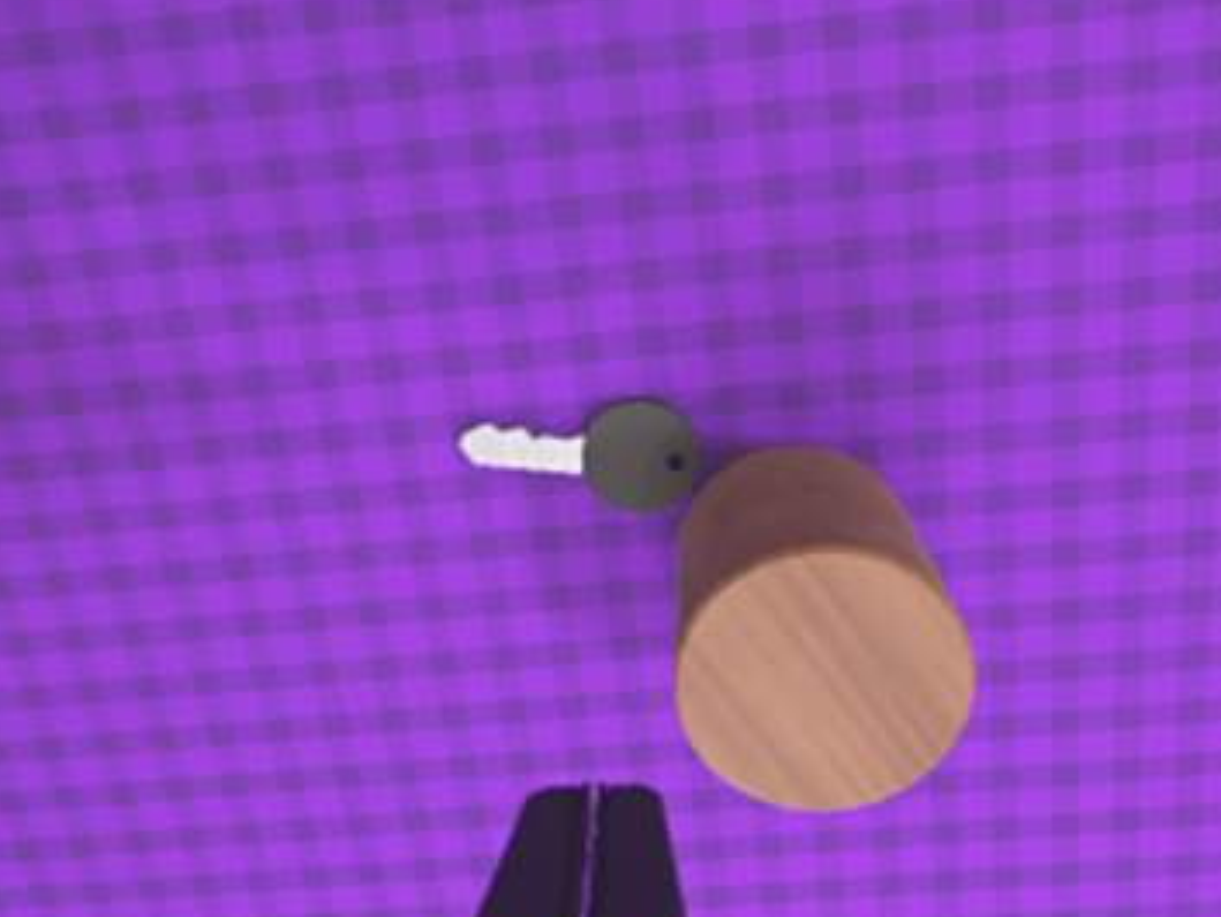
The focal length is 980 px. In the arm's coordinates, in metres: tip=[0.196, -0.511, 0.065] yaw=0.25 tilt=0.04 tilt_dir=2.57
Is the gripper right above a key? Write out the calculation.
Key: at (607, 455)
Going straight down, the gripper lands at: (643, 460)
Gap right in the picture ≈ -0.008 m
Gap up in the picture ≈ 0.002 m
Picture right, in the arm's axes = (cos(yaw), sin(yaw)) = (cos(0.25), sin(0.25)) = (0.969, 0.247)
Picture up, in the arm's axes = (-sin(yaw), cos(yaw)) = (-0.247, 0.969)
Move = gap right · picture right + gap up · picture up = -0.008 · (0.969, 0.247) + 0.002 · (-0.247, 0.969) = (-0.008, 0.000) m
Target = tip + move = (0.196, -0.511) + (-0.008, 0.000) = (0.188, -0.511) m
Length of the move = √((-0.008)² + 0.000²) = 0.008 m
Lined up (within 0.02 m)? 0.008 < 0.02, so yes
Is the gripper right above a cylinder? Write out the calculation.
Cylinder: at (814, 634)
Going straight down, the gripper lands at: (643, 460)
Gap right in the picture ≈ 0.030 m
Gap up in the picture ≈ -0.014 m
Picture right, in the arm's axes = (cos(yaw), sin(yaw)) = (cos(0.25), sin(0.25)) = (0.969, 0.247)
Picture up, in the arm's axes = (-sin(yaw), cos(yaw)) = (-0.247, 0.969)
Move = gap right · picture right + gap up · picture up = 0.030 · (0.969, 0.247) + (-0.014) · (-0.247, 0.969) = (0.033, -0.006) m
Target = tip + move = (0.196, -0.511) + (0.033, -0.006) = (0.229, -0.517) m
Length of the move = √(0.033² + (-0.006)²) = 0.034 m
Lined up (within 0.02 m)? 0.034 ≥ 0.02, so no
